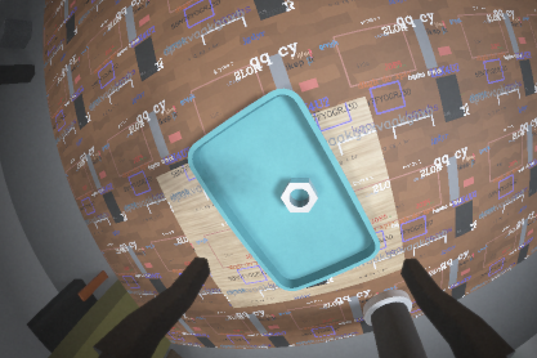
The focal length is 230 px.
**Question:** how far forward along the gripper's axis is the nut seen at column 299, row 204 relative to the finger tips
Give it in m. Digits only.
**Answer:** 0.170

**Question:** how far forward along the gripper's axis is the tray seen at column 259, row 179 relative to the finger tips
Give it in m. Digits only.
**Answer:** 0.180

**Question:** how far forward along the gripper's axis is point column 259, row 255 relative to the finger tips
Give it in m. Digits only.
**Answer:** 0.170

